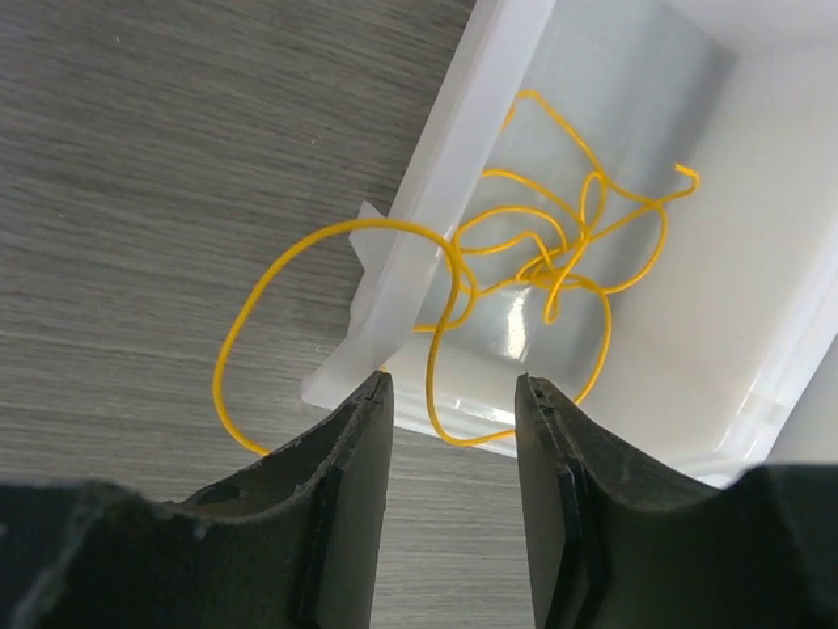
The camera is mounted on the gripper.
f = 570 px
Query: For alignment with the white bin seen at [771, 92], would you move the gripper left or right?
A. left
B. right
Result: B
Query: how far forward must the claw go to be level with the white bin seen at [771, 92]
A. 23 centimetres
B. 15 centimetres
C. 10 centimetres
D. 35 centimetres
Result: C
